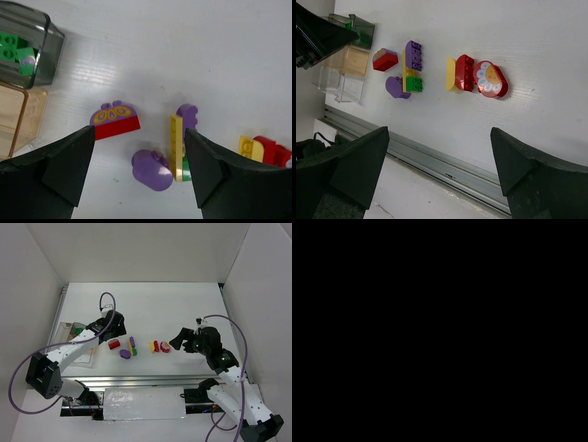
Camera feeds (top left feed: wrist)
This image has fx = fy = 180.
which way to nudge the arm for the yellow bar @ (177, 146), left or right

right

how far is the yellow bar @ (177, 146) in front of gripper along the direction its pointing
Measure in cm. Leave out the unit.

4.1

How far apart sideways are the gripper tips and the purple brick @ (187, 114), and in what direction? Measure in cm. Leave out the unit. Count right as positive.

6.2

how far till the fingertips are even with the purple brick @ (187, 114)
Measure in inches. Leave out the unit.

2.9

